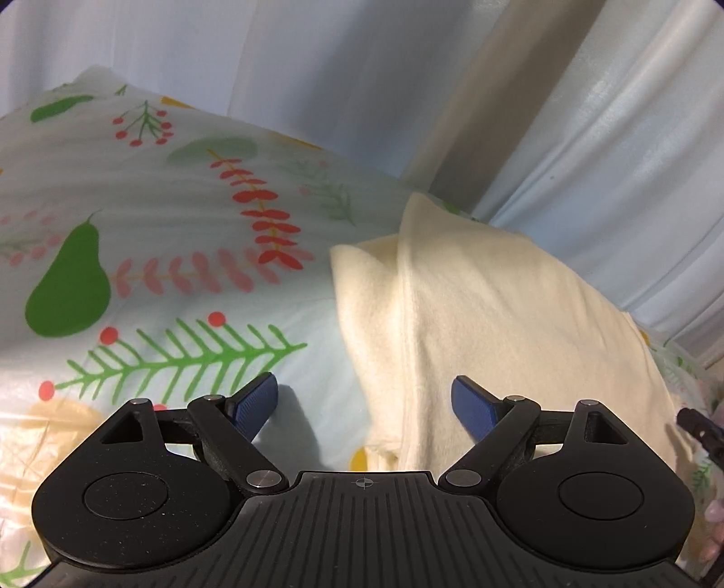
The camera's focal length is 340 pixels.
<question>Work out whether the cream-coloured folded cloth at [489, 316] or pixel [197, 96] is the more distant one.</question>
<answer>Pixel [197, 96].</answer>
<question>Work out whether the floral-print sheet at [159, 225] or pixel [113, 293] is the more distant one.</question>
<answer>The floral-print sheet at [159, 225].</answer>
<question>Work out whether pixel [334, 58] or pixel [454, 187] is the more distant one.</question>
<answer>Pixel [454, 187].</answer>
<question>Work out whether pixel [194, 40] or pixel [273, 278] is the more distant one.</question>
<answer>Pixel [194, 40].</answer>
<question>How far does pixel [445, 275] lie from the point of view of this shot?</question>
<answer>25.0 cm.</answer>
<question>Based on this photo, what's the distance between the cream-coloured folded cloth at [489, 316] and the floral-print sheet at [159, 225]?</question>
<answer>23.4 cm.</answer>
